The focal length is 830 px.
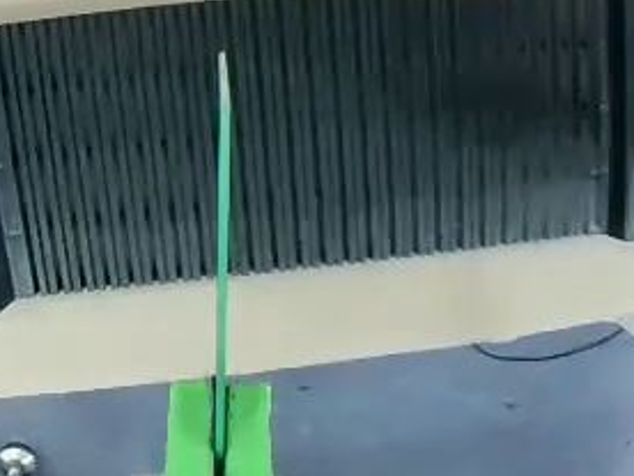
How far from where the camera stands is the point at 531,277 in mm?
597

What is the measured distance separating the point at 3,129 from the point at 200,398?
394 millimetres

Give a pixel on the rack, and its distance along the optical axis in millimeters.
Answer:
(435,125), 530 millimeters

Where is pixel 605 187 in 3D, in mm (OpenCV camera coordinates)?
(206, -34, 561)

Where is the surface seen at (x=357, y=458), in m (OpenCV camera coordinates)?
(0.090, 0.455, 1.666)

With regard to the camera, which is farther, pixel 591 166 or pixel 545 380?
pixel 545 380

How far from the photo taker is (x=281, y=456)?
1.636 meters

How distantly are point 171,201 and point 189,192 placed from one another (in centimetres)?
1.4

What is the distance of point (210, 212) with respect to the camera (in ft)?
1.710

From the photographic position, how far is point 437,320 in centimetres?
59.4

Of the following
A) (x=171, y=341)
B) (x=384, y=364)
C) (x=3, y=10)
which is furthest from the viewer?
(x=384, y=364)

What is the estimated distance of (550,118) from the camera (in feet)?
1.781

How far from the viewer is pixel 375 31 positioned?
50.6cm

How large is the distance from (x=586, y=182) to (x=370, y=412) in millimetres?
1150

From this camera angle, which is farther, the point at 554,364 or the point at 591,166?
the point at 554,364

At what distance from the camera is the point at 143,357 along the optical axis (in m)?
0.563

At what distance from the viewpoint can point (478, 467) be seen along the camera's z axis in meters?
1.726

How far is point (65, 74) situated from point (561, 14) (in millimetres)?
326
